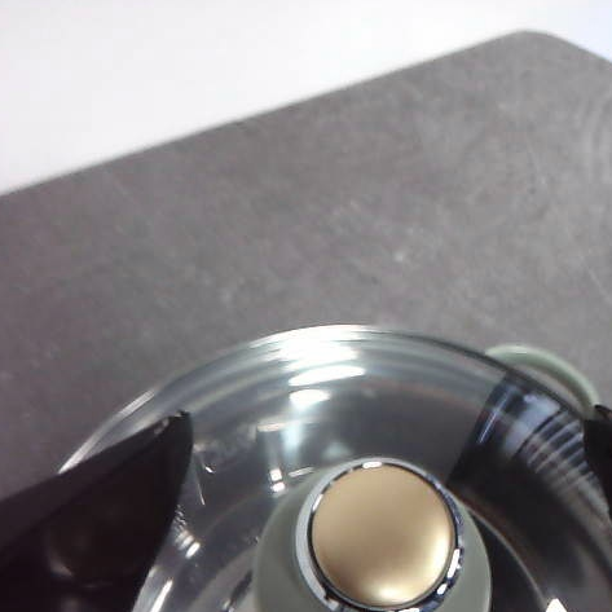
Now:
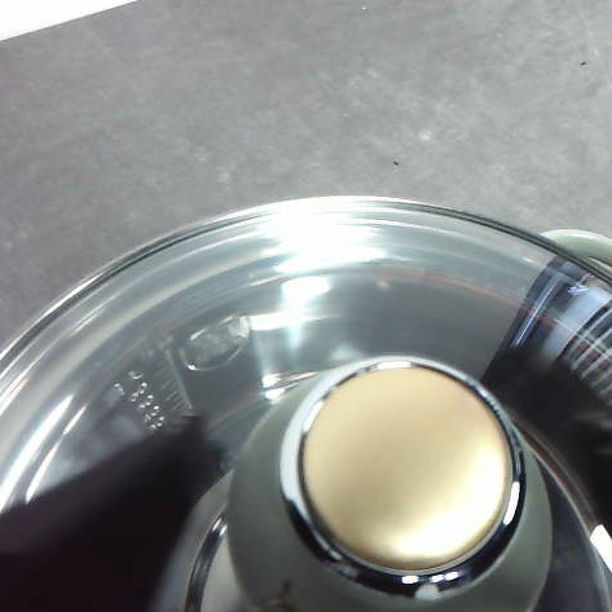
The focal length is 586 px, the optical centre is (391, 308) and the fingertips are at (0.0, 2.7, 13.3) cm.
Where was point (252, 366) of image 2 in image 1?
[259, 465]
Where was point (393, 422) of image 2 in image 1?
[373, 507]
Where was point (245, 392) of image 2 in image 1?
[252, 487]
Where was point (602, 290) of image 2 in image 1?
[548, 401]
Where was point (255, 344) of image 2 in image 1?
[262, 447]
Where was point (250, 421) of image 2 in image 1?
[261, 510]
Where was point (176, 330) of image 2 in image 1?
[198, 439]
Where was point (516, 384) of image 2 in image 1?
[480, 476]
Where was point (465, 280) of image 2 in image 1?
[431, 391]
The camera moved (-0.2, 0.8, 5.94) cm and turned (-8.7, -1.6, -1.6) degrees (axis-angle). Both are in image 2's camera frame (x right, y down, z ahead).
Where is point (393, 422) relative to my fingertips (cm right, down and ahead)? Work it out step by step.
Same point in image 1: (373, 507)
Lens distortion: small, but there's too little parallax to triangulate reliably
Estimated depth ≈ 11.5 cm
Right of the camera = (x - centre x) · depth / focal length = (393 - 391) · 11.5 / 586 = 0.0 cm
Down from the camera = (y - centre y) · depth / focal length = (422 - 308) · 11.5 / 586 = 2.2 cm
Offset = (right, down, depth) - fingertips = (0.0, 2.2, 11.5) - (0.0, 2.7, 13.3) = (0.0, -0.5, -1.8) cm
Is that point where the fingertips would close? maybe
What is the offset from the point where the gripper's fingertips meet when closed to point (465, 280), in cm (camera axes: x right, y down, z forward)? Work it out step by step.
Same point in image 1: (431, 391)
Lens distortion: small
With the camera's turn undone = (431, 391) rotated by (8.7, 1.6, 1.6) degrees = (446, 303)
Parallax in y = 303 - 280 = 23 px
Pixels from centre = 303 - 308 = -5 px
Depth = (focal length · move down - pixels from centre · move ahead) / parallax = (586 · 0.8 - (-5) · 5.94) / 23 = (468.8 - (-29.7)) / 23 = 498.5 / 23 = 21.7 cm
Right of the camera = (x - centre x) · depth / focal length = (465 - 391) · 21.7 / 586 = 2.7 cm
Down from the camera = (y - centre y) · depth / focal length = (280 - 308) · 21.7 / 586 = -1.0 cm
Offset = (right, down, depth) - fingertips = (2.7, -1.0, 21.7) - (0.0, 2.7, 13.3) = (2.7, -3.7, 8.4) cm
Is that point where the fingertips would close? no
